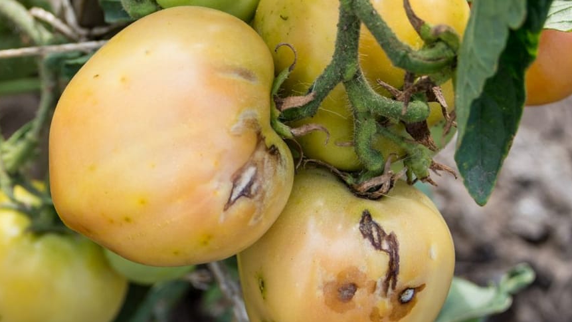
**Looking at the picture, what's the actual width of the tomato seen at (170, 142)?
Options: 3.5 centimeters | 7.4 centimeters**
7.4 centimeters

**Range to the tomato seen at (170, 142)?
Options: 21.9 centimeters | 37.2 centimeters | 63.1 centimeters**
37.2 centimeters

